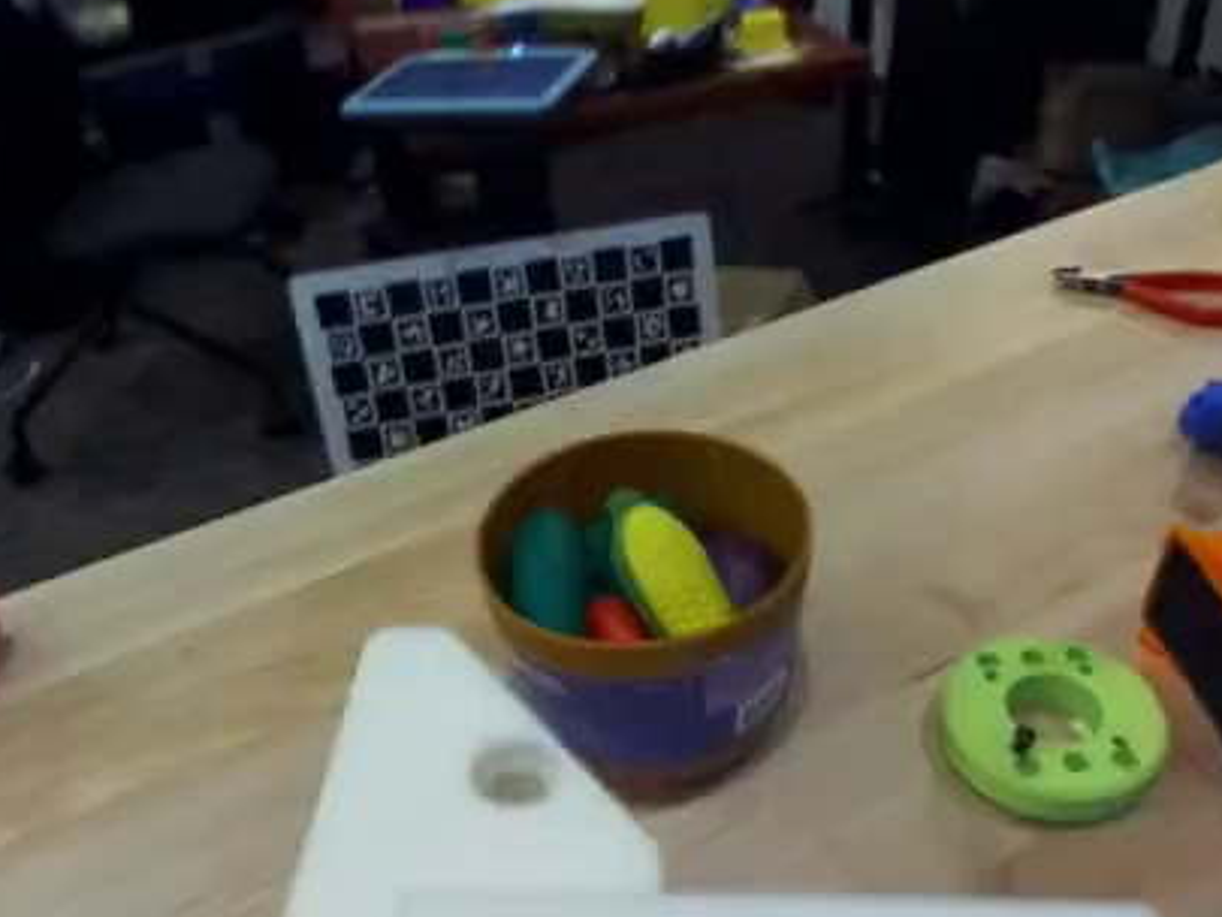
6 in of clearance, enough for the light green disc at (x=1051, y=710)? Yes.
